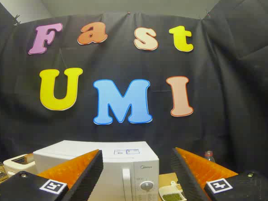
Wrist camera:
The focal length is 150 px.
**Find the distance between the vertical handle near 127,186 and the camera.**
roughly 36.3 cm

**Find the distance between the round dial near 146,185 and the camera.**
roughly 36.3 cm

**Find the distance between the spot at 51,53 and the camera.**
roughly 90.1 cm

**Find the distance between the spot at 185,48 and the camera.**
roughly 99.3 cm

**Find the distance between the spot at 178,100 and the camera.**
roughly 90.0 cm

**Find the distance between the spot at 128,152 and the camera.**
roughly 45.1 cm

